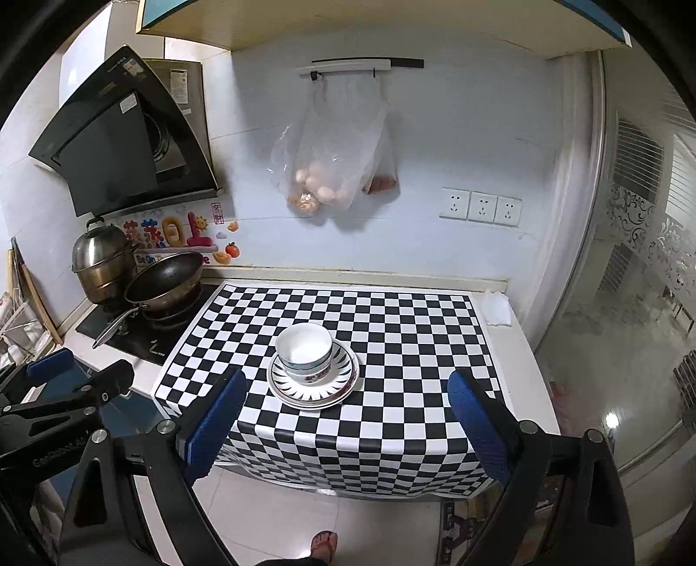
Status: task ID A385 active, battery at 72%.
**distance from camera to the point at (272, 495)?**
91.4 cm.

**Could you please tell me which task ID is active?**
A385

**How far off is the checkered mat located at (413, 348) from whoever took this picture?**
64.8 cm.

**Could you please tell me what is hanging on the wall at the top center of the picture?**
Translucent plastic bags with things inside are hanging there.

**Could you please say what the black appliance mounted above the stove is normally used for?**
Drawing away cooking smoke and fumes

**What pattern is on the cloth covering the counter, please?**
Black and white checks

